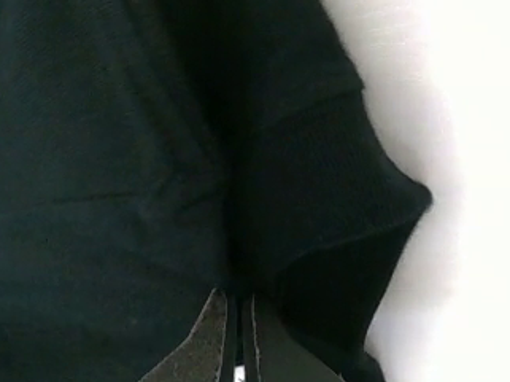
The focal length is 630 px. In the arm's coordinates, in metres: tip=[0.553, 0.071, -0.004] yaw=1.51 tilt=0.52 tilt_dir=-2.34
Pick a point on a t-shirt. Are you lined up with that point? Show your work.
T-shirt: at (272, 185)
Where the gripper would land: (252, 283)
Offset right in the picture ~ 0.002 m
Offset up in the picture ~ 0.025 m
Picture right, in the arm's axes = (cos(yaw), sin(yaw)) = (cos(1.51), sin(1.51)) = (0.061, 0.998)
Picture up, in the arm's axes = (-sin(yaw), cos(yaw)) = (-0.998, 0.061)
Move = offset right * picture right + offset up * picture up = 0.002 * (0.061, 0.998) + 0.025 * (-0.998, 0.061) = (-0.025, 0.004) m
Goal = tip + move = (0.553, 0.071) + (-0.025, 0.004) = (0.528, 0.075) m
Distance to move = sqrt((-0.025)**2 + 0.004**2) = 0.025 m
Lined up (within 0.02 m)? 0.025 >= 0.02, so no
